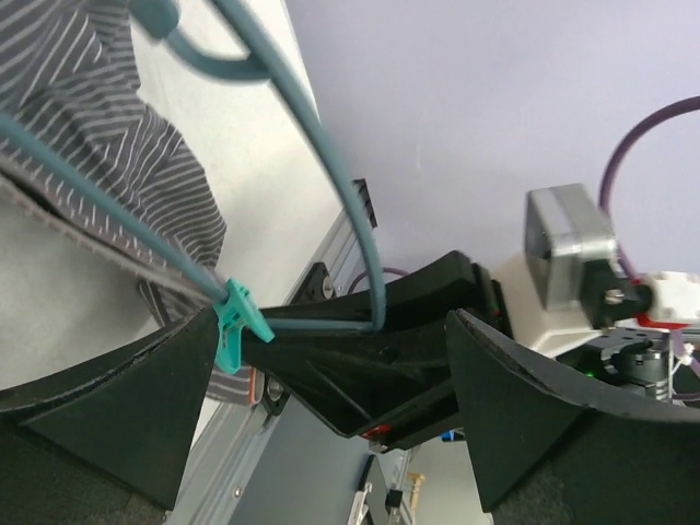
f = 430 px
Tell me how far the end effector's fingertips are from the cloth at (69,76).
0.214 m.
left shift needed to align gripper with the teal clothespin? Return a boolean.
True
The teal clothespin: how far in front of the fingers, along the direction the hand points?
0.029 m.
